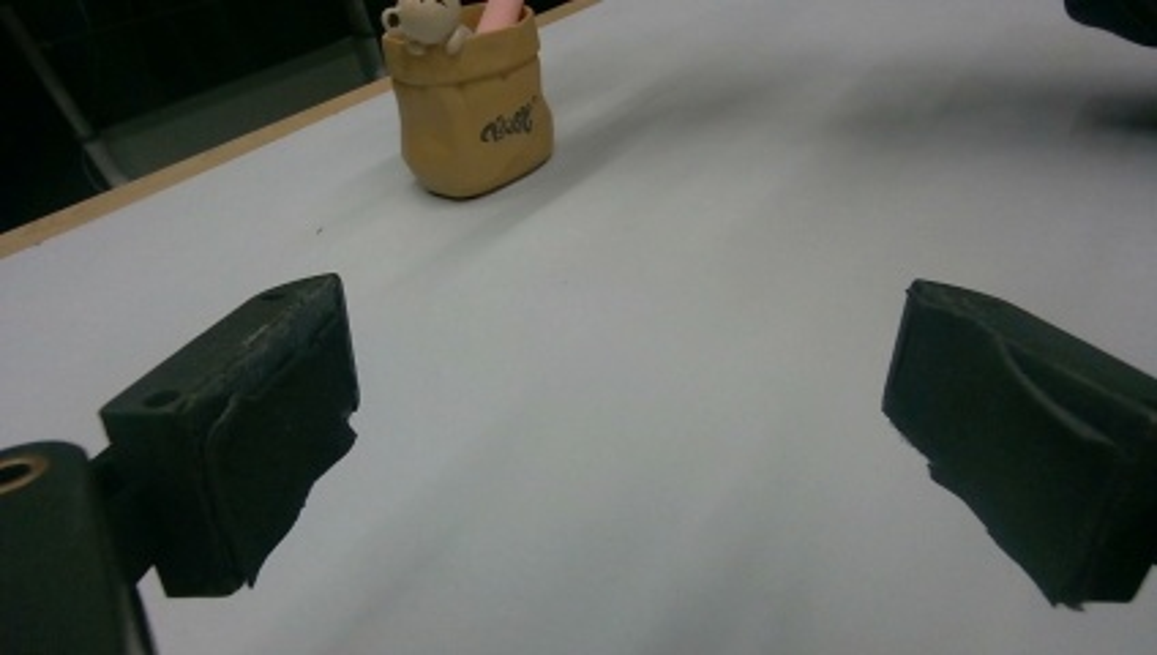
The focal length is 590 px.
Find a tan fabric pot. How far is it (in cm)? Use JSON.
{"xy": [470, 102], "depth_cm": 28.6}
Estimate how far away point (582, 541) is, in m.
0.162
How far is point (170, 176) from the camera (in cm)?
44.6
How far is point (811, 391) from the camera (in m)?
0.193
